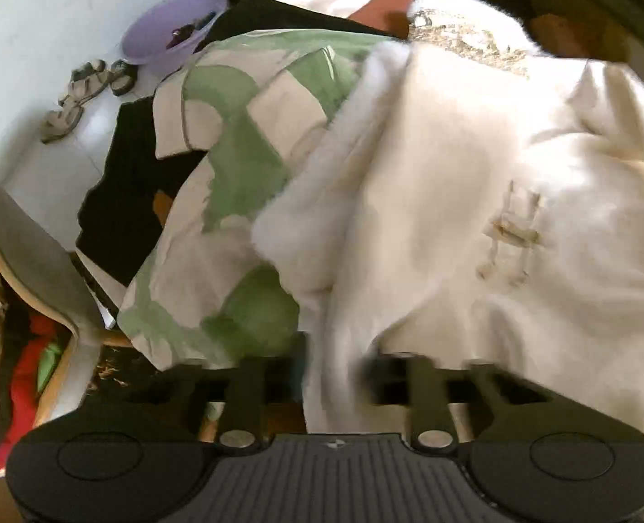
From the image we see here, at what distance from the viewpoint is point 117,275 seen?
0.341 metres

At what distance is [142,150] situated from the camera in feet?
0.931

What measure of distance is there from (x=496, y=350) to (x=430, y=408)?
88 millimetres

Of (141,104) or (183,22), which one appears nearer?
(141,104)

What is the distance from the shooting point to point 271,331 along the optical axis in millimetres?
206

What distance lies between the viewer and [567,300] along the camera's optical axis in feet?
0.483

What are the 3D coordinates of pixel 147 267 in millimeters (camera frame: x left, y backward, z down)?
(179, -315, 6)

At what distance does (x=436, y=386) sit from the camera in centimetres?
8.1

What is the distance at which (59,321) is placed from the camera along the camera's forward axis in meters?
0.372

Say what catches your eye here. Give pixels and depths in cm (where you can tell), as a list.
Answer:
- green-and-cream patterned cloth [242, 164]: 22.6 cm
- purple bowl [174, 28]: 103.3 cm
- cream garment [470, 232]
- black garment [124, 196]: 33.3 cm

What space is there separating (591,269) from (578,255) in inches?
0.45

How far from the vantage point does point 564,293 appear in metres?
0.149

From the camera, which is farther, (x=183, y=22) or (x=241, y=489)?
(x=183, y=22)

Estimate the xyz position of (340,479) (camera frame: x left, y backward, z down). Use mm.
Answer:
(-3, -50, 38)

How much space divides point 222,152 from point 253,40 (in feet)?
0.373

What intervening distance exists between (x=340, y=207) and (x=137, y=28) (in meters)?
1.427

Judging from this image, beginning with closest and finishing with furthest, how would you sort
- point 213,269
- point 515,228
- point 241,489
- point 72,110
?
point 241,489, point 515,228, point 213,269, point 72,110

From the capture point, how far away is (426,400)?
0.248 feet
